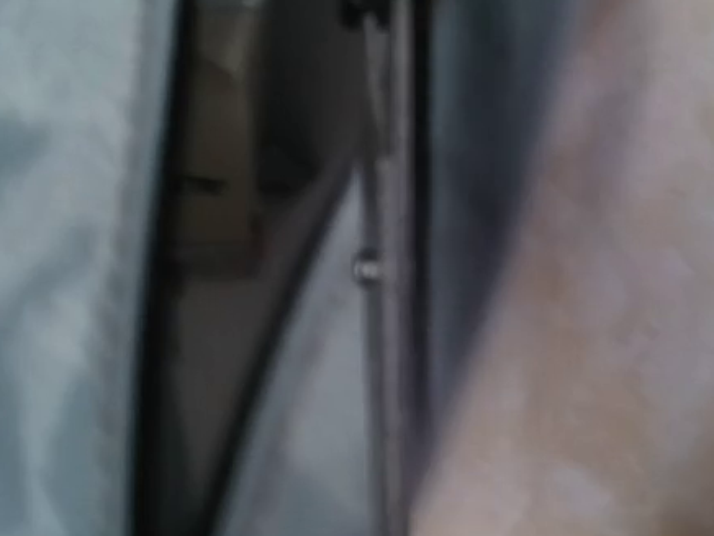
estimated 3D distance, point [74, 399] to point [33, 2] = 0.08 m.
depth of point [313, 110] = 0.17 m.
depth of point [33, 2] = 0.15 m.
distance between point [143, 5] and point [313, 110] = 0.04 m.
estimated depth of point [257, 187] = 0.17 m.
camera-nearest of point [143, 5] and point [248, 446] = Point [143, 5].
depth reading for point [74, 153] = 0.16 m.
